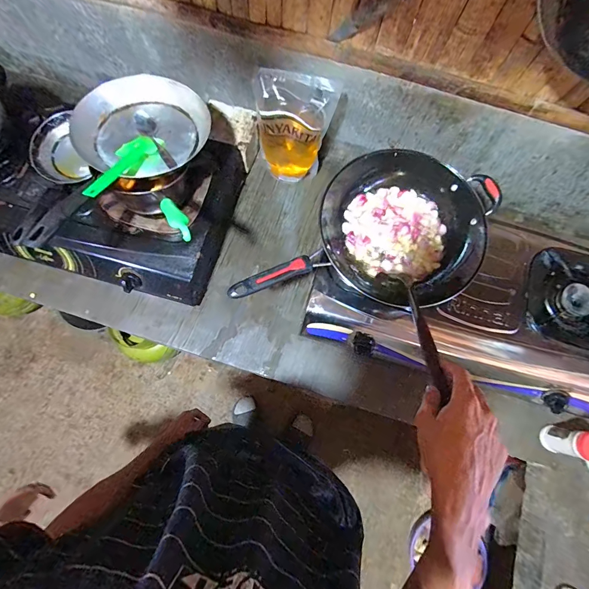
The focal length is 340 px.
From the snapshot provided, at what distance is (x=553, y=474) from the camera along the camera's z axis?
0.737 metres

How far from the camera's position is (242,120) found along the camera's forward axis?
31.72 inches

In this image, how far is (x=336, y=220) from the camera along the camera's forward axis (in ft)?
2.257

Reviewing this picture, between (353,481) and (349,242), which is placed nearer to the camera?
(349,242)

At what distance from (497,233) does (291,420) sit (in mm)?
1007

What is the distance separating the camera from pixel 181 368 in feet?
4.554

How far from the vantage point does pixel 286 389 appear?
136.1 centimetres

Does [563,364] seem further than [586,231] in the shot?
No

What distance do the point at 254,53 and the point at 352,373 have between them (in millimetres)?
700

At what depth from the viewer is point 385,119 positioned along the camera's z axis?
0.724 metres

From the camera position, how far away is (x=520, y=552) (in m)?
0.740

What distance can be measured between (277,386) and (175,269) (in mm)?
787

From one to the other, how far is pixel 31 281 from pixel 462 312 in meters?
0.962

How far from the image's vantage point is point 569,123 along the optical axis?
61.0cm

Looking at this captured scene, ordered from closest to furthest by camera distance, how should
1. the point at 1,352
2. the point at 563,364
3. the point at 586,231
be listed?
the point at 563,364 → the point at 586,231 → the point at 1,352

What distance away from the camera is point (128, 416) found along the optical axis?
4.388 feet

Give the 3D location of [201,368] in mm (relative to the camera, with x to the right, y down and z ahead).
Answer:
(-386, 307, 1393)

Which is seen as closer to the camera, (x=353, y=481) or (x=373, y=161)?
(x=373, y=161)

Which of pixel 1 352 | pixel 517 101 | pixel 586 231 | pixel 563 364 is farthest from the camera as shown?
pixel 1 352

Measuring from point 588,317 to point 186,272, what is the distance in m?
0.834

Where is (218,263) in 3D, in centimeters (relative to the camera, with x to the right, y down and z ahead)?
(-18.7, -7.7, 82.7)

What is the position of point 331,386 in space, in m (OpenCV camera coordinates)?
(0.086, 0.212, 0.776)

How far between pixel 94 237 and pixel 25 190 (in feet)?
0.612
